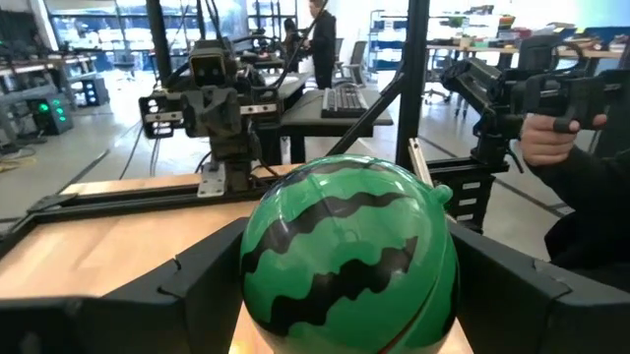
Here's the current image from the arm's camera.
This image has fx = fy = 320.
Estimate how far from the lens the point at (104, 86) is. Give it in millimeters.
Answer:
Looks like 4781 mm.
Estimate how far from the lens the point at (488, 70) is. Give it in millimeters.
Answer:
Looks like 749 mm.
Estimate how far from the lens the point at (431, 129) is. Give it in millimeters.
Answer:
Looks like 3835 mm.
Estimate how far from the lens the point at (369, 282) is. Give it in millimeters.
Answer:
Looks like 66 mm.
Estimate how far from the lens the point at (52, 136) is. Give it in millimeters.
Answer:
Looks like 3733 mm.
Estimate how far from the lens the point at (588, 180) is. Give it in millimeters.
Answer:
Looks like 647 mm.
